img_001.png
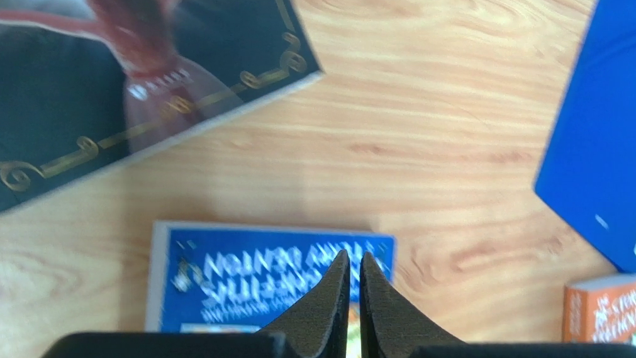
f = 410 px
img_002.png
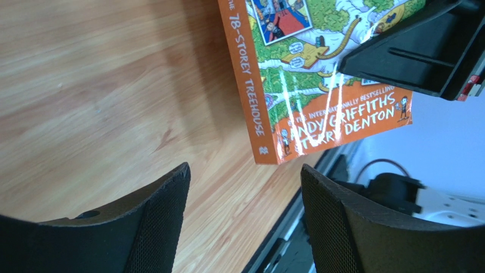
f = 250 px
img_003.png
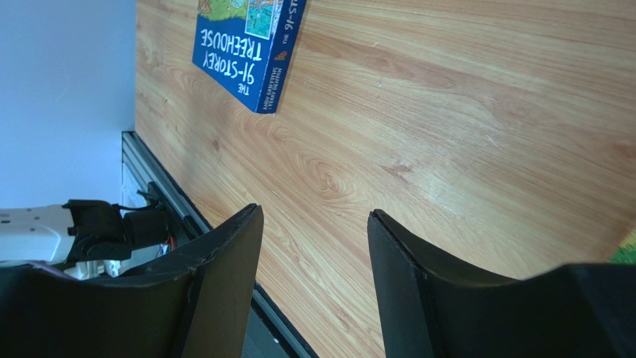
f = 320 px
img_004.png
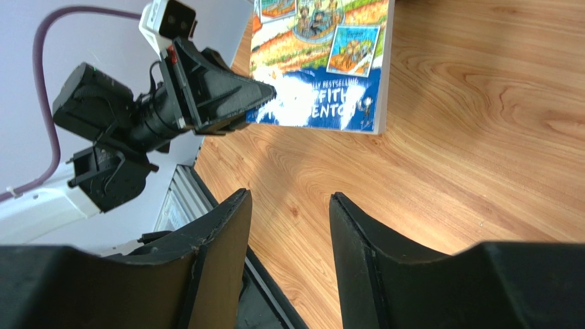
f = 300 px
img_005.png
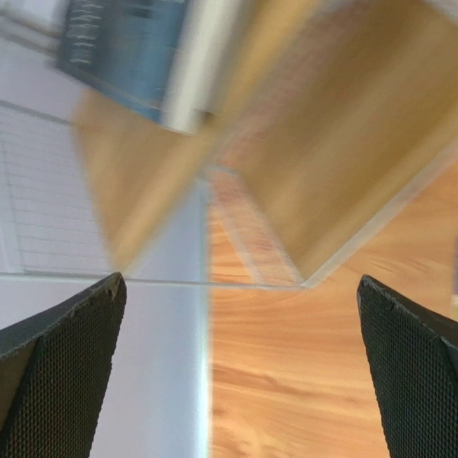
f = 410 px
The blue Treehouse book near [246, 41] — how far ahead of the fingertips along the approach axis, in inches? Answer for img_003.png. 7.6 inches.
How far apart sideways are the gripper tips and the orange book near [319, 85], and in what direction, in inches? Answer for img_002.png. 2.3 inches right.
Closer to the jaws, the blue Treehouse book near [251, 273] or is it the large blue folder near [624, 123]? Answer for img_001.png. The blue Treehouse book.
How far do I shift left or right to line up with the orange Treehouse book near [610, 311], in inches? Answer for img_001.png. 9.7 inches right.
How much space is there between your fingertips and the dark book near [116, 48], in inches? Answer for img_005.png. 8.0 inches.
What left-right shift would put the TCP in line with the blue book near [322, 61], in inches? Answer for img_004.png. 1.2 inches right.
